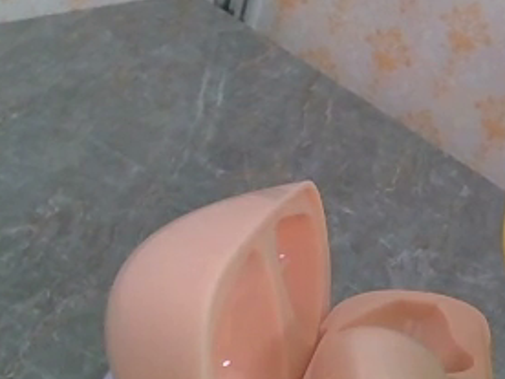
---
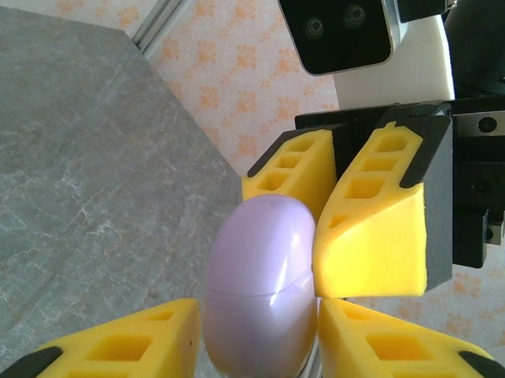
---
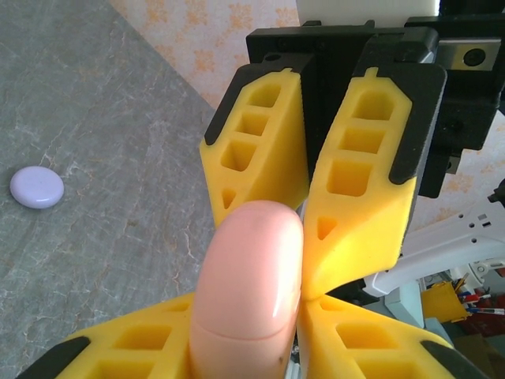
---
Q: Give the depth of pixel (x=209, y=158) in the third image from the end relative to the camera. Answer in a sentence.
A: Seen from the camera, pixel (x=209, y=158) in the third image from the end lies at a depth of 571 mm.
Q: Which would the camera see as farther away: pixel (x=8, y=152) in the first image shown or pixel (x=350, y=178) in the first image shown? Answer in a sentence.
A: For pixel (x=8, y=152) in the first image shown versus pixel (x=350, y=178) in the first image shown, the deeper object is pixel (x=350, y=178) in the first image shown.
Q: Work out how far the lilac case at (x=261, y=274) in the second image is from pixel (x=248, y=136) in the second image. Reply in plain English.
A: Straight-line distance, the lilac case at (x=261, y=274) in the second image to pixel (x=248, y=136) in the second image: 676 mm.
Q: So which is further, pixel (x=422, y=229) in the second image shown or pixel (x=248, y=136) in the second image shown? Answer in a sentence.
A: Seen from the camera, of pixel (x=422, y=229) in the second image shown and pixel (x=248, y=136) in the second image shown the further one is pixel (x=248, y=136) in the second image shown.
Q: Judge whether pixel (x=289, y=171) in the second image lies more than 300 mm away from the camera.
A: No
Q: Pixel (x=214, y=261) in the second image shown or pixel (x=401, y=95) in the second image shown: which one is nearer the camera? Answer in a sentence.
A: In the depth comparison of pixel (x=214, y=261) in the second image shown and pixel (x=401, y=95) in the second image shown, the closer one is pixel (x=214, y=261) in the second image shown.
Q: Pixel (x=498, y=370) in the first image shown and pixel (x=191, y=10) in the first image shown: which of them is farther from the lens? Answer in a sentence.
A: Measured from the camera, the farther of pixel (x=498, y=370) in the first image shown and pixel (x=191, y=10) in the first image shown is pixel (x=191, y=10) in the first image shown.
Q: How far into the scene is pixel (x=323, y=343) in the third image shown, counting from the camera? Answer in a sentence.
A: The depth at pixel (x=323, y=343) in the third image shown is 61 mm.
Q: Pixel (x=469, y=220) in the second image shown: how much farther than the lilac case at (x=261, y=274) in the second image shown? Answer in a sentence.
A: Taking the lilac case at (x=261, y=274) in the second image shown as the reference, pixel (x=469, y=220) in the second image shown is farther away by 51 mm.
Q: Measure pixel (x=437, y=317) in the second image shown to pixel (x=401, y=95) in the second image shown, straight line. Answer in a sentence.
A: The real-world distance between pixel (x=437, y=317) in the second image shown and pixel (x=401, y=95) in the second image shown is approximately 699 mm.
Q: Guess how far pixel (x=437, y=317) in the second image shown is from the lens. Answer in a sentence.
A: In camera coordinates, pixel (x=437, y=317) in the second image shown has a depth of 687 mm.
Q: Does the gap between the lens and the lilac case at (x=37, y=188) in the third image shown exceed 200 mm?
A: Yes
